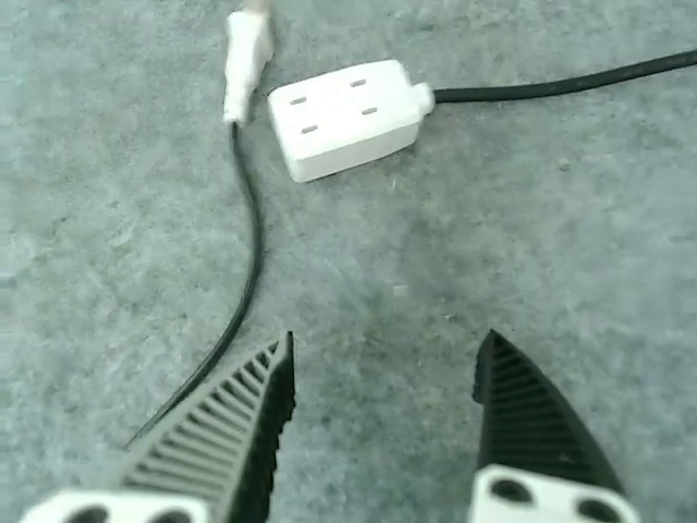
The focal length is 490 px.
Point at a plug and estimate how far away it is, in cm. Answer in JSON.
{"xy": [350, 117], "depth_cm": 15.5}
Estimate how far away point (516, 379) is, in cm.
11.9
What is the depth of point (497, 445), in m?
0.097
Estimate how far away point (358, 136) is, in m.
0.154
